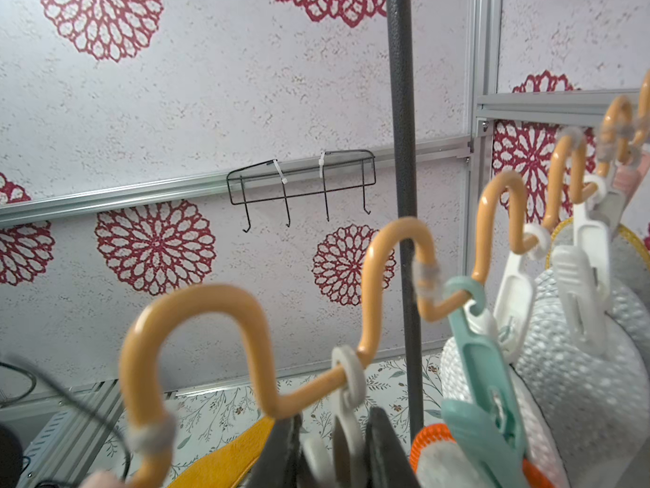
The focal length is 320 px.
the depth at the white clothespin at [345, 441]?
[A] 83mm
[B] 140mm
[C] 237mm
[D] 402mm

A

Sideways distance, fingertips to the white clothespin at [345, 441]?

Right by 3mm

